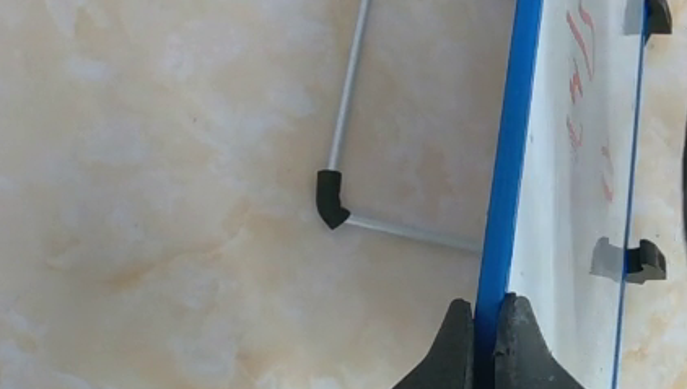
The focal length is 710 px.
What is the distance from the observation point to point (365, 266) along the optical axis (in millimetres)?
318

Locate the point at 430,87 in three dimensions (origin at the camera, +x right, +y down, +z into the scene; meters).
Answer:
(0.044, -0.053, 0.348)

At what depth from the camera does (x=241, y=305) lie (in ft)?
0.986

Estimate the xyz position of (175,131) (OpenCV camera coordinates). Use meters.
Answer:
(-0.067, -0.026, 0.311)

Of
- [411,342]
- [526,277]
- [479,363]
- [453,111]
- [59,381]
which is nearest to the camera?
[479,363]

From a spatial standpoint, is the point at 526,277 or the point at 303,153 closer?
the point at 526,277

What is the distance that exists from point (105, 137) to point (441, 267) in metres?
0.151

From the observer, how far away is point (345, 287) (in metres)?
0.313

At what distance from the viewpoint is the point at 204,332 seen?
0.294m

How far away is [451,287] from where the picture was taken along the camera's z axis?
32.6cm

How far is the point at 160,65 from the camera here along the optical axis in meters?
0.316

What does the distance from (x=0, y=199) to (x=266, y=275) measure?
9.9cm

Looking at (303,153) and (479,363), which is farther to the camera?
(303,153)

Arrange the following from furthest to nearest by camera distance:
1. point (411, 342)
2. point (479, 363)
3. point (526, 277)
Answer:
point (411, 342) > point (526, 277) > point (479, 363)

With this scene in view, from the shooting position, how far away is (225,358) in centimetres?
29.4

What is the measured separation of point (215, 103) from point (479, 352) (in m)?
0.232

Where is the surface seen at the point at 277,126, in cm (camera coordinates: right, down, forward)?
(-2.7, -3.0, 32.3)

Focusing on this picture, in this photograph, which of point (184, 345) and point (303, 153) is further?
point (303, 153)

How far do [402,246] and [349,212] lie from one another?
29 millimetres

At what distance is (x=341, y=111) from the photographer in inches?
13.06

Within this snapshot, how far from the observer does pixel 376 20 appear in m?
0.349

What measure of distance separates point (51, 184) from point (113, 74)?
51mm

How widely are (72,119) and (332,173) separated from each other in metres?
0.103
